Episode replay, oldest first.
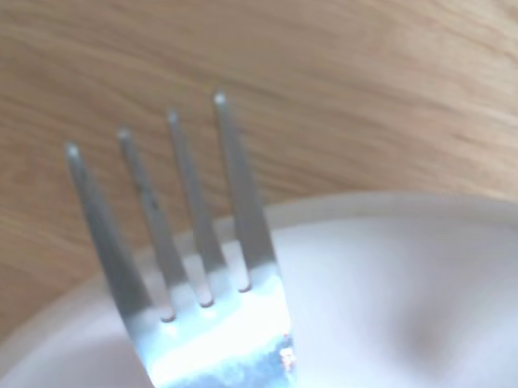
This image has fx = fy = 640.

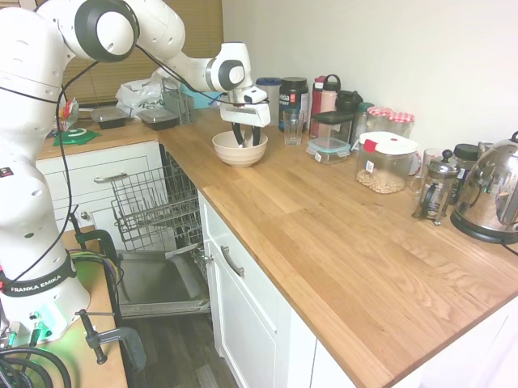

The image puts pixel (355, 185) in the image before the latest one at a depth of 0.209 m.
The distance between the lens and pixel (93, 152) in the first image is 0.201 m.
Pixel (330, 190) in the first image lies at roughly 0.208 m from the camera.
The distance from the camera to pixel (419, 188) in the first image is 0.211 m.
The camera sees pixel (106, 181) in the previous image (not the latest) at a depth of 0.201 m.
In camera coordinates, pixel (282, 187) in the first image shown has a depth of 0.206 m.
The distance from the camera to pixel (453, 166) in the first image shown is 0.213 m.
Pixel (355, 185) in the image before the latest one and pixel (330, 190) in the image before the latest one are 0.008 m apart.
